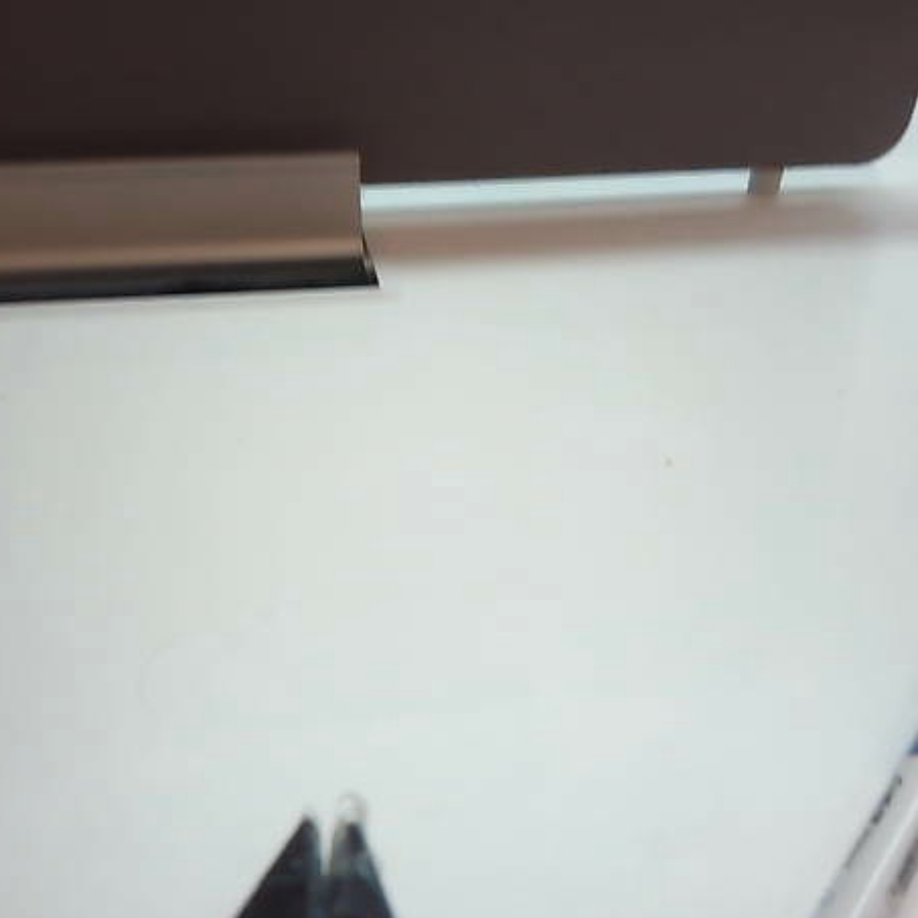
**Question:** Is the blue marker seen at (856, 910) to the gripper's left or to its right?
**Answer:** Should be right.

**Question:** Which vertical way does the arm shift, in its camera's picture, to aim straight at the blue marker?
**Answer:** Camera frame says down.

**Question:** How far does the hand have to reach forward to get level with the blue marker?
**Answer:** Close to 8.3 centimetres.

